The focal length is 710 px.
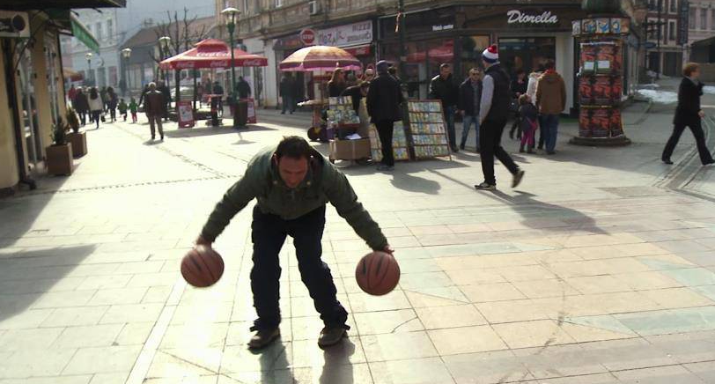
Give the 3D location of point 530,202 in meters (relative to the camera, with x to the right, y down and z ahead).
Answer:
(2.15, 0.13, 8.76)

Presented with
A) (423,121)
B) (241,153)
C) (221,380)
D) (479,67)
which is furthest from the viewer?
(479,67)

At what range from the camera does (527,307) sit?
195 inches

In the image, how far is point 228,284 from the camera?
18.7ft

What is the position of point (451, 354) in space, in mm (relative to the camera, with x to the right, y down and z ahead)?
(559, 969, 4214)

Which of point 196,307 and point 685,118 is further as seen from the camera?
point 685,118

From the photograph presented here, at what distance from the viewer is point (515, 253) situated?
6374mm

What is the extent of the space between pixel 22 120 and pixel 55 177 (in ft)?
4.49

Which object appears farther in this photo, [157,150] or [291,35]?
[291,35]

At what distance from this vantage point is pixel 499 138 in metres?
9.69

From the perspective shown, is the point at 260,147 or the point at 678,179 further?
the point at 260,147

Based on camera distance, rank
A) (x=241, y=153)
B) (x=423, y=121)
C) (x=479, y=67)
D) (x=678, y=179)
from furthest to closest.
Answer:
1. (x=479, y=67)
2. (x=241, y=153)
3. (x=423, y=121)
4. (x=678, y=179)

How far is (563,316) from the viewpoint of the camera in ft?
15.6

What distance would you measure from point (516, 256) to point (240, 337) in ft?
9.09

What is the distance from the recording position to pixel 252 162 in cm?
398

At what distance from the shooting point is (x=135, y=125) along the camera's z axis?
95.2ft

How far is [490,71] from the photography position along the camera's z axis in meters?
9.66

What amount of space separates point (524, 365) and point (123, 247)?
4.47m

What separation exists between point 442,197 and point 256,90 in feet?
106

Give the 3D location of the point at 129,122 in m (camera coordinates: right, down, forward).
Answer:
(-10.17, -3.09, 31.61)

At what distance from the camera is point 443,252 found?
21.3 feet

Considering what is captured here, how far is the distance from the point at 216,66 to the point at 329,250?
1875 centimetres

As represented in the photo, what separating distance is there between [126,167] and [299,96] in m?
21.1
